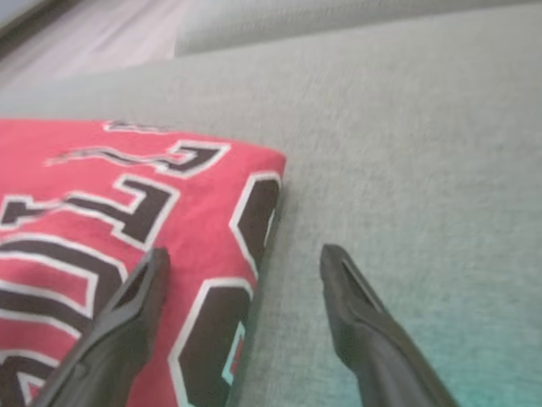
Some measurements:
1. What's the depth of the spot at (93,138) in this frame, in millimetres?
Roughly 146 millimetres from the viewpoint.
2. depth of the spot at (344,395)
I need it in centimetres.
Close to 9.6 centimetres.
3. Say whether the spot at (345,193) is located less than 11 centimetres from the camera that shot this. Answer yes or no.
No
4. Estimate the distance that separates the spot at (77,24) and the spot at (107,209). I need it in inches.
It comes to 100.0 inches.
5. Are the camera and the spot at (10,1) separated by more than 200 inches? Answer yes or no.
No
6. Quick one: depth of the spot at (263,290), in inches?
4.8 inches.
